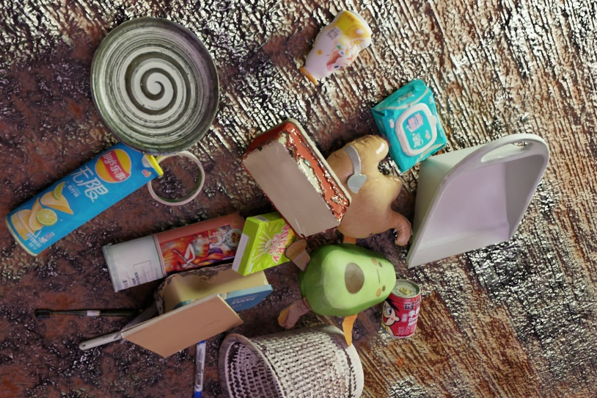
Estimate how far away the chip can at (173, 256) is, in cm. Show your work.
Edge pixels: (108, 267), (242, 233)
True size across the line of sight ~ 21.0 cm
Size in pixels = sqrt((242 - 108)**2 + (267 - 233)**2) = 138 px
Focal length ~ 670 px
Depth = focal length * true size / size in pixels = 670 * 21.0 / 138 = 102.0 cm
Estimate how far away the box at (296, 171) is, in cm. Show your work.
Edge pixels: (264, 132), (333, 228)
True size across the line of sight ~ 17.4 cm
Size in pixels = sqrt((333 - 264)**2 + (228 - 132)**2) = 118 px
Depth = focal length * true size / size in pixels = 670 * 17.4 / 118 = 98.8 cm
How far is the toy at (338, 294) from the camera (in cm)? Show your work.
Edge pixels: (294, 257), (395, 284)
True size across the line of sight ~ 17.8 cm
Size in pixels = sqrt((395 - 294)**2 + (284 - 257)**2) = 105 px
Depth = focal length * true size / size in pixels = 670 * 17.8 / 105 = 113.6 cm
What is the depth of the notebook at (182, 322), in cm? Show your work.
Edge pixels: (122, 336), (242, 321)
True size across the line of sight ~ 19.0 cm
Size in pixels = sqrt((242 - 122)**2 + (336 - 321)**2) = 121 px
Depth = focal length * true size / size in pixels = 670 * 19.0 / 121 = 105.2 cm
